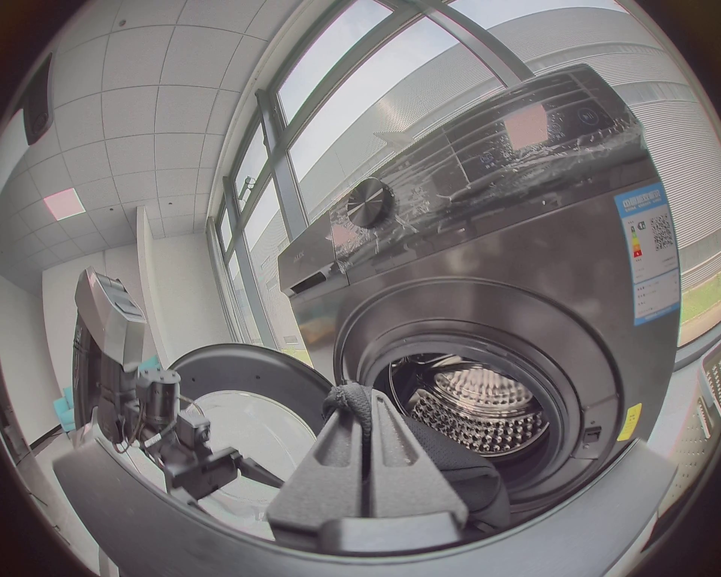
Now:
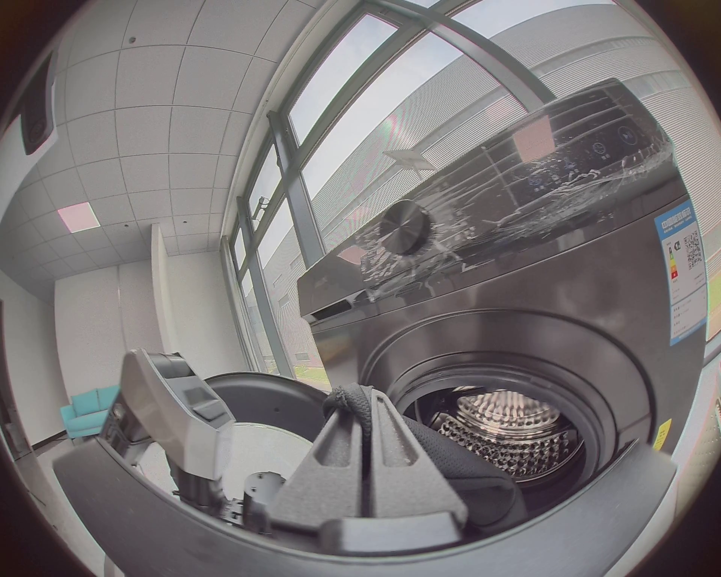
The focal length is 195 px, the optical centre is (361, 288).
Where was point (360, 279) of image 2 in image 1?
[332, 252]
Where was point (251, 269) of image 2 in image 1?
[237, 251]
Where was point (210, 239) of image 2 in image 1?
[196, 220]
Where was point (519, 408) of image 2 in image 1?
[495, 387]
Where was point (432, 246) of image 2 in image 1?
[392, 219]
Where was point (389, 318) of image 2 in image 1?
[360, 288]
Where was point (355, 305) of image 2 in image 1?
[329, 277]
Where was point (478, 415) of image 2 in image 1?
[454, 392]
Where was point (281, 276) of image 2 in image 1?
[268, 259]
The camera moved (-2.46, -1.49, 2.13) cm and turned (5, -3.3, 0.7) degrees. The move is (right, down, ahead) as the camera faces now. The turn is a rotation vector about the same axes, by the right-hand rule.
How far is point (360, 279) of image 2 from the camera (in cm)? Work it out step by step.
Match in image 1: (332, 252)
Lens distortion: small
Corrected for the turn = (332, 252) rotated by (-5, 3.3, -0.7) degrees = (343, 270)
Disparity in x = 343 − 360 = -17 px
Pixels from centre = 343 − 361 = -18 px
Depth = (focal length × move right − pixels from centre × move ahead) ÷ disparity = (195 × (-2.46) − (-18) × 2.13) ÷ (-17) = (-479.7 − (-38.34)) ÷ (-17) = -441.36 ÷ (-17) = 26.0 cm
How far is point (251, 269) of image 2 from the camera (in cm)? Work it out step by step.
Match in image 1: (237, 251)
Lens distortion: too large to triangulate
Estimated depth ≈ 256.7 cm
